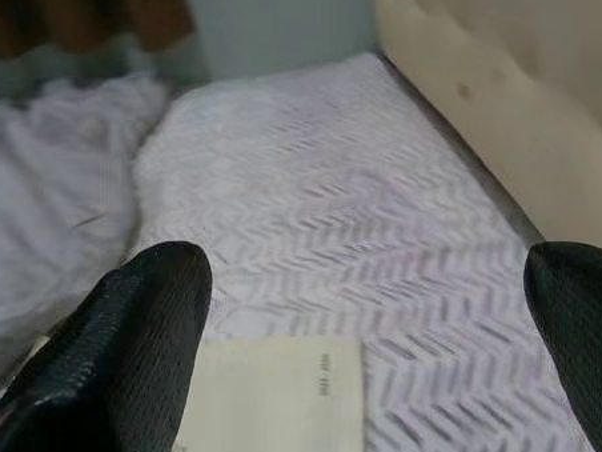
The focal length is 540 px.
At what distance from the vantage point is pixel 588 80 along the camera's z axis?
361mm

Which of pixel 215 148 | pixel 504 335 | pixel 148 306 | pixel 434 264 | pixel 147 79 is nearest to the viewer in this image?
pixel 148 306

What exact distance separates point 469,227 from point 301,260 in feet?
0.59

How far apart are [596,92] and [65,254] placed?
538 mm

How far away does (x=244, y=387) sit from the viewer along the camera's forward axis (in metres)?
0.43

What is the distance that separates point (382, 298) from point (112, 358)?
0.43 metres

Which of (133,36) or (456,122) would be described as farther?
(133,36)

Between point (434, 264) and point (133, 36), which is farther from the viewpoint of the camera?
point (133, 36)

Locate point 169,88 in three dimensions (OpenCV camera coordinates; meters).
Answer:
(-0.246, -0.257, 1.024)

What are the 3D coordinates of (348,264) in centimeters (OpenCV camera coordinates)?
(4.8, 3.9, 53.5)

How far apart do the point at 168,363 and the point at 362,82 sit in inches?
36.25

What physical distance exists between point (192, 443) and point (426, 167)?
0.43 m

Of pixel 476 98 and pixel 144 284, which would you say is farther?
pixel 476 98

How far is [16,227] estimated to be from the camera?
67.2 centimetres

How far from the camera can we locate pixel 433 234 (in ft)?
1.81

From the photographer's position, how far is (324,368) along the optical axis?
0.43 meters

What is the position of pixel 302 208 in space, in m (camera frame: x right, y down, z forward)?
(0.003, -0.020, 0.641)

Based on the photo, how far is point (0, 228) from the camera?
2.220 feet

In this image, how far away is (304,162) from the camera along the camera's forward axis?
0.74 m

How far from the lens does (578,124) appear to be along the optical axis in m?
0.38

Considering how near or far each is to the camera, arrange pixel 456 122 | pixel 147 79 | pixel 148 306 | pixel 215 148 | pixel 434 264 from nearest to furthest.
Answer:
1. pixel 148 306
2. pixel 434 264
3. pixel 456 122
4. pixel 215 148
5. pixel 147 79

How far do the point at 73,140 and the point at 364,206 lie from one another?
18.84 inches

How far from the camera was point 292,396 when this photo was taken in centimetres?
41.3
